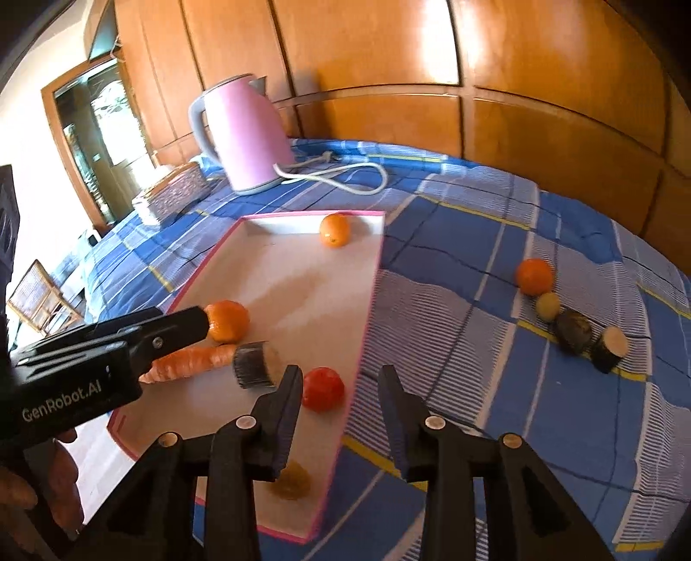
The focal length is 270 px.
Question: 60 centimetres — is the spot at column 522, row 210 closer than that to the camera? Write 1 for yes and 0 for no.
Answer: 1

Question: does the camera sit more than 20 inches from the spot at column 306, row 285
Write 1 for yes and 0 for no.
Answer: 0

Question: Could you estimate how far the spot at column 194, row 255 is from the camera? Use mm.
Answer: Approx. 345 millimetres.

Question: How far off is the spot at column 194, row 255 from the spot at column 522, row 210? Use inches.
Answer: Approx. 18.3 inches.

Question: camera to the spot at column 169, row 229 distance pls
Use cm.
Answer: Approx. 46.3 centimetres.

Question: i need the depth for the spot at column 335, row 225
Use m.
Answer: Approx. 0.272 metres.

